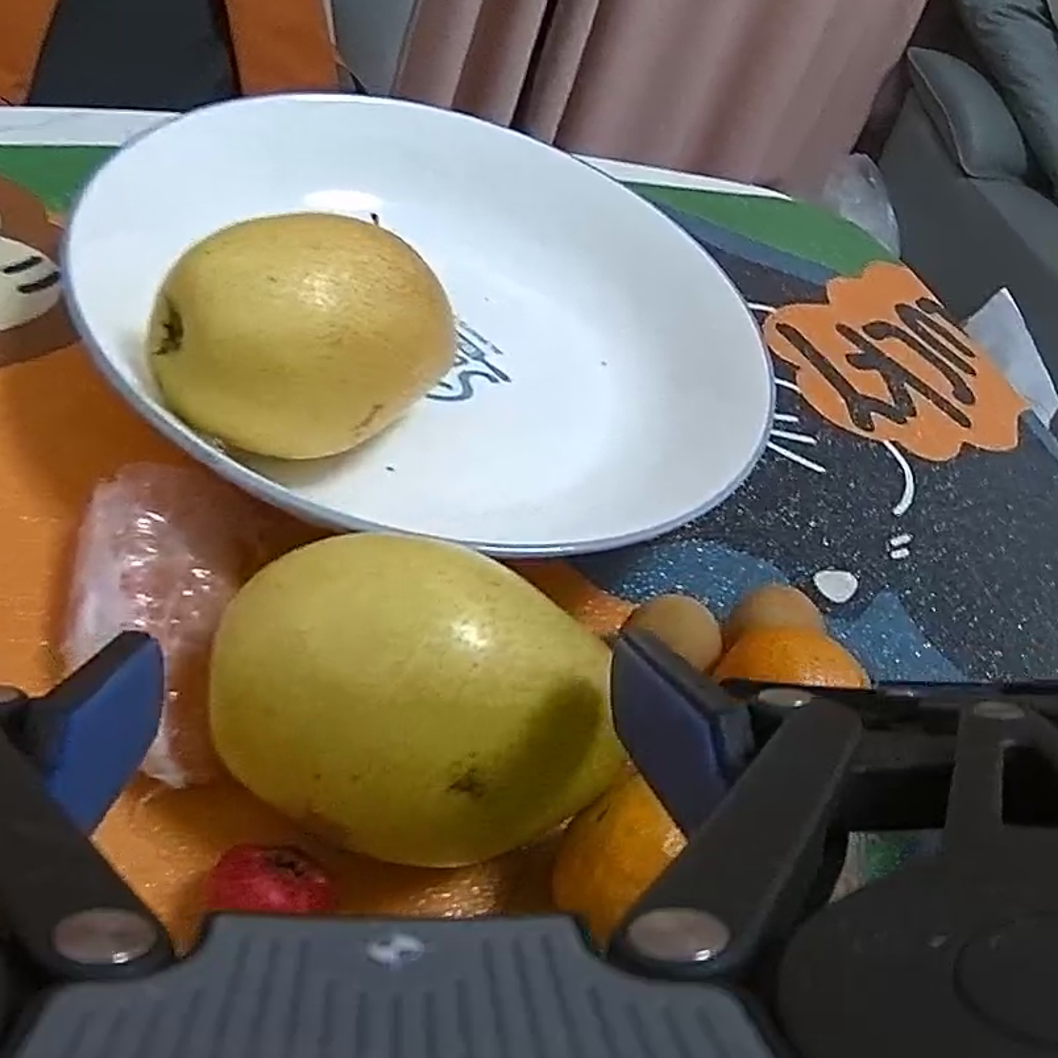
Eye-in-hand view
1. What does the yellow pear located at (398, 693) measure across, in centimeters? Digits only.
7.6
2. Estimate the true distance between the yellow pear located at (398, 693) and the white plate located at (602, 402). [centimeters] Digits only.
16.7
